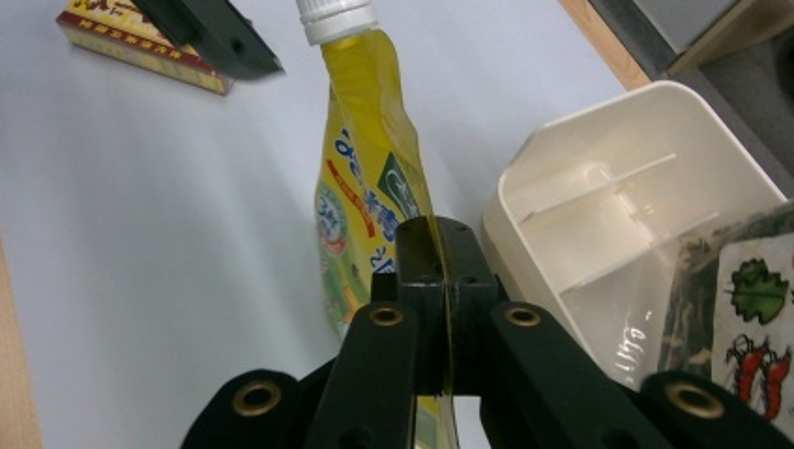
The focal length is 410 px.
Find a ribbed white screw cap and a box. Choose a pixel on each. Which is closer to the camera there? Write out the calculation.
Ribbed white screw cap: at (334, 19), depth ≈ 9.0 cm
Box: at (105, 25), depth ≈ 28.9 cm
Depths: 9.0 < 28.9
Closer: ribbed white screw cap
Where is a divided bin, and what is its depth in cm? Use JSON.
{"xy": [635, 173], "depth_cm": 27.0}
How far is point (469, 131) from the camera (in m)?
0.334
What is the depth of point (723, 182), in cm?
26.0
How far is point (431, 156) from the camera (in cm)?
32.0
